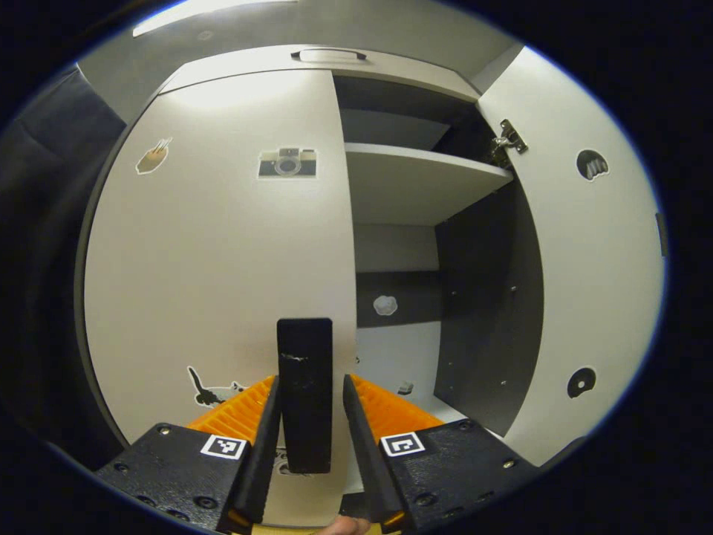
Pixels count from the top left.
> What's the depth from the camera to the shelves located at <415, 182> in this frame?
Approximately 299 millimetres.
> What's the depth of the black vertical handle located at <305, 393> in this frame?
Approximately 113 millimetres.
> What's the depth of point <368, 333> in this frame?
Approximately 472 millimetres.
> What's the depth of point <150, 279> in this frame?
Approximately 127 millimetres.
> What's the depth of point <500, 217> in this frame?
Approximately 293 millimetres.
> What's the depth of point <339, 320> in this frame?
Approximately 148 millimetres.
